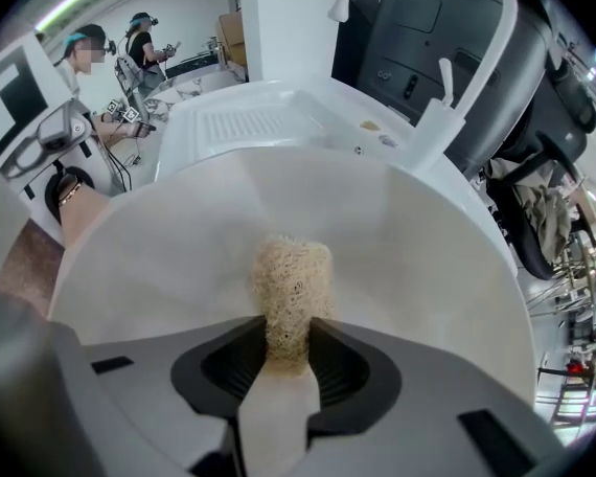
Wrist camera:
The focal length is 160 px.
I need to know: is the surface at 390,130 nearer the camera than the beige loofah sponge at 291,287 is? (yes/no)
No.
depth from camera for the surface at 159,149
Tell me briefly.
0.190 m.
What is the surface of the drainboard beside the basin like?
Ridged with raised lines
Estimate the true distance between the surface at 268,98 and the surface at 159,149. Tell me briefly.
Approximately 0.305 m.
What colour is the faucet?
White
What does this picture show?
A gripper holds a beige, fibrous scrubber over a white sink basin, with people and equipment in the room behind.
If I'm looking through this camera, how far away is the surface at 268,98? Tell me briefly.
Depth: 0.335 m.
